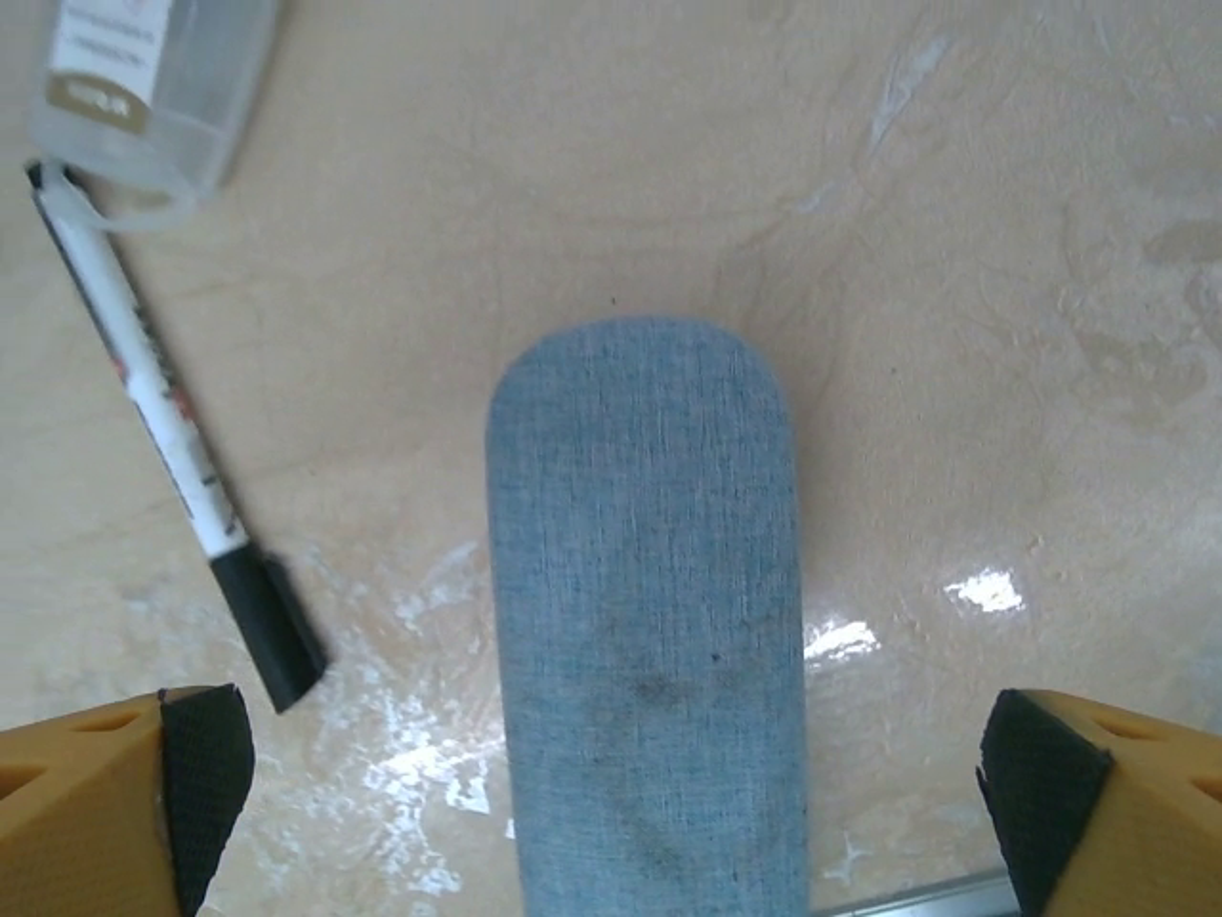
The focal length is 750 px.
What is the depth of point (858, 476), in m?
0.16
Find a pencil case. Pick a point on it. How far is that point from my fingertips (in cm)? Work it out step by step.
Where the fingertips would meet: at (612, 725), depth ≈ 9.4 cm
Pencil case: at (646, 574), depth ≈ 13.9 cm
Ahead = object depth - fingertip depth = 13.9 - 9.4 = 4.5 cm
Right of the fingertips ≈ 0.7 cm
Down from the fingertips ≈ -1.2 cm
Total distance = √(ahead² + right² + down²) = √(4.5² + 0.7² + (-1.2)²) = 4.7 cm
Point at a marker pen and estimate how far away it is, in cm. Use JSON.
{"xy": [163, 440], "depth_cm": 17.8}
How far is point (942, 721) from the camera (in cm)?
16.9
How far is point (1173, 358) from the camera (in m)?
0.15
